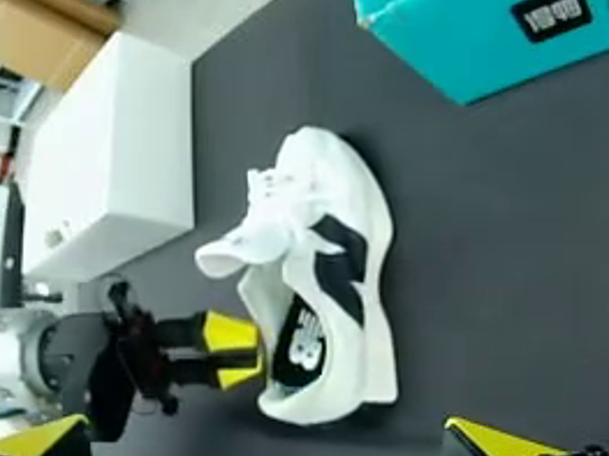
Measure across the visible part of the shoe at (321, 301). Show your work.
True span ≈ 23.0 cm
Edges: (265, 172), (365, 401)
Apparent span = √((365 − 265)² + (401 − 172)²) = 250 px
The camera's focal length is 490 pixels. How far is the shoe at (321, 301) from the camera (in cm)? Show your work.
Distance = focal length × true span / apparent span = 490 × 23.0 / 250 = 45.1 cm
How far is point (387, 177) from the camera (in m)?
0.469
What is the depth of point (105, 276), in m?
0.882
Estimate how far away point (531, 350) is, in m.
0.342
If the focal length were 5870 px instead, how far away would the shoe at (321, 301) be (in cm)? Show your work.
Distance = focal length × true span / apparent span = 5870 × 23.0 / 250 = 540.0 cm
